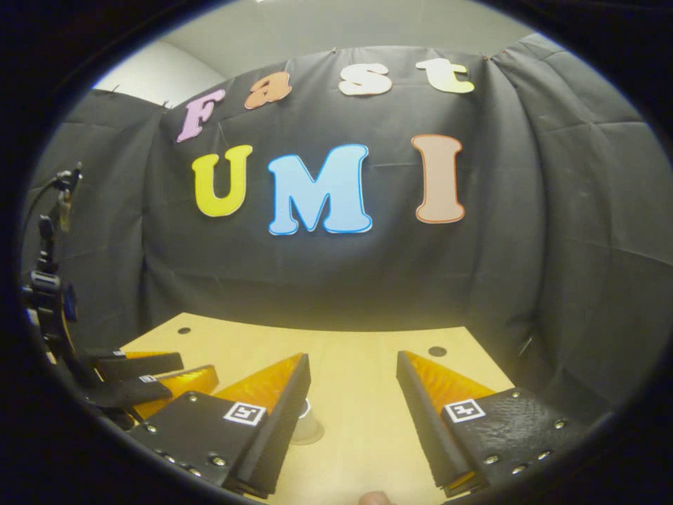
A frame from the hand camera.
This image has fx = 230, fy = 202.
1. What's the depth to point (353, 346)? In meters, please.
0.595 m.
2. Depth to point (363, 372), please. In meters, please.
0.462 m.
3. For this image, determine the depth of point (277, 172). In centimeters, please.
73.6 cm.
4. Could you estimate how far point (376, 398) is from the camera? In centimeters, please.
36.2 cm.
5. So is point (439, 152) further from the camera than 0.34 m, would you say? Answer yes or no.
Yes.
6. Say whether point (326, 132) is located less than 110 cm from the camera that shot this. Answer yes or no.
Yes.
